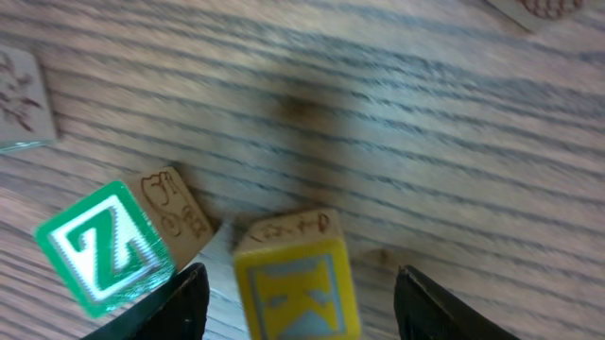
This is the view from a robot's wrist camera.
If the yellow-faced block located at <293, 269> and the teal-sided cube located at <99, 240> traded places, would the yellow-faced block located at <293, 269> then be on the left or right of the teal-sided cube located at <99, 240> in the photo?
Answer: left
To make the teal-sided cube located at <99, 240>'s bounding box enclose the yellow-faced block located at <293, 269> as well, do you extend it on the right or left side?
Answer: right
